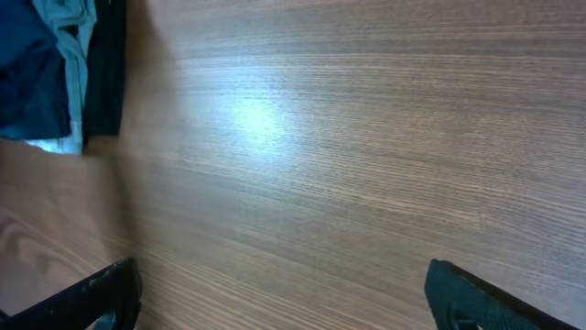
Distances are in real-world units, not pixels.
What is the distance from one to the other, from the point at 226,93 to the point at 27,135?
0.32 metres

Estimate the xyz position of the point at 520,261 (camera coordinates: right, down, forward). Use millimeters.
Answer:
(192, 81, 245)

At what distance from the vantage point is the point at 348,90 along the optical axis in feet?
1.02

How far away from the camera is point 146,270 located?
0.45 m

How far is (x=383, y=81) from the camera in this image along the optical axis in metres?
0.29

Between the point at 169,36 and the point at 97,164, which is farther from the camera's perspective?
the point at 97,164

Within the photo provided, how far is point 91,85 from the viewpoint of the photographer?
44.5 cm

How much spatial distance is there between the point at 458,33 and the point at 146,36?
0.42 meters

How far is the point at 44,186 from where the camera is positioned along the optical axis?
584 mm

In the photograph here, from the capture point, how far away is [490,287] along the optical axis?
73 mm

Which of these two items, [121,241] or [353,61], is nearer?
[353,61]

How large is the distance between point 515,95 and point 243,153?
0.28 m

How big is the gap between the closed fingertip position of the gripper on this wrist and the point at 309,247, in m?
0.24

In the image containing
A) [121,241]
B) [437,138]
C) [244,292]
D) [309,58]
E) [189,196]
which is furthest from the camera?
[121,241]

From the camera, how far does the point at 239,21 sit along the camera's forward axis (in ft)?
1.22

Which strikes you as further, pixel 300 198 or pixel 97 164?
pixel 97 164

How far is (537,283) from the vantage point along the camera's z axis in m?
0.24

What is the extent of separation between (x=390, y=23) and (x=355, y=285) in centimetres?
26.6

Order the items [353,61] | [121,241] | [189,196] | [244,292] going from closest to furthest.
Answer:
[353,61] → [244,292] → [189,196] → [121,241]

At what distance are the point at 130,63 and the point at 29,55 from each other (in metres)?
0.12

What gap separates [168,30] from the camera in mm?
426

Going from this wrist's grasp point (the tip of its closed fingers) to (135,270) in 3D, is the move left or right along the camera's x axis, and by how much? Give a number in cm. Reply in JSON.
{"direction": "left", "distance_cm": 4.7}

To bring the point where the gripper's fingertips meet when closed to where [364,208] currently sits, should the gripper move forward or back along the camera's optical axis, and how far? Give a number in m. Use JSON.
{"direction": "forward", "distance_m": 0.208}

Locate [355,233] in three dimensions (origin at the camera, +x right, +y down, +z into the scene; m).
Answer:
(0.068, 0.072, 0.307)

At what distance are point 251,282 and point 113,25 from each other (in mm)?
426

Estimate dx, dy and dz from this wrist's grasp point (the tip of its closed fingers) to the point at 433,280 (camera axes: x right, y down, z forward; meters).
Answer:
(0.045, 0.001, -0.003)

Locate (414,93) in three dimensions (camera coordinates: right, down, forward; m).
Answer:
(0.118, -0.066, 0.281)
